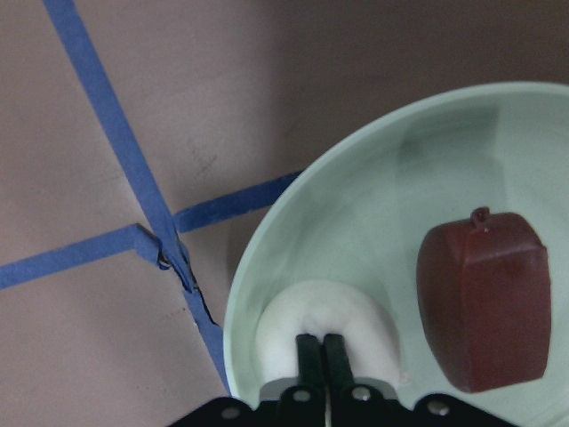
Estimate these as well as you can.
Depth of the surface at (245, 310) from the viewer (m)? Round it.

Approx. 0.16 metres

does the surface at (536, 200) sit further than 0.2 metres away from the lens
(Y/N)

N

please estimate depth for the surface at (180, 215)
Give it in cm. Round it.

Approx. 17 centimetres

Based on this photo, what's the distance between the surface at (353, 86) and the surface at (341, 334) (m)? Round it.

Approx. 0.09 metres

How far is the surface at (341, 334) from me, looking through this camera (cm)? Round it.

Approx. 15 centimetres

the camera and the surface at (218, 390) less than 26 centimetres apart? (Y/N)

Y

